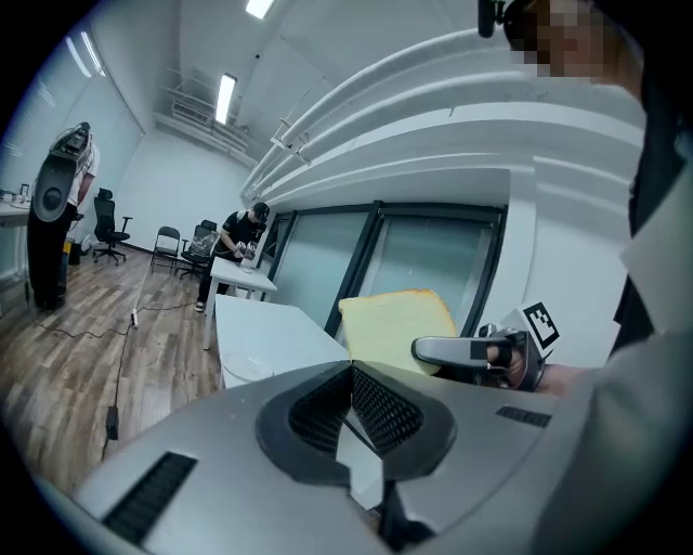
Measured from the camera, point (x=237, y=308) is 0.79 metres away.
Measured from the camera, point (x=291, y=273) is 2.08 metres away.
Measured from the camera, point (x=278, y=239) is 2.82 metres away.
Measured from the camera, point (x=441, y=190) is 0.81 metres away.
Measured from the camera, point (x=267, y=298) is 1.47 metres away.
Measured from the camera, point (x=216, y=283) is 1.15 metres away.
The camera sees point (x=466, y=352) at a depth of 0.13 metres.
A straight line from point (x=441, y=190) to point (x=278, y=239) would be 2.72 metres long.
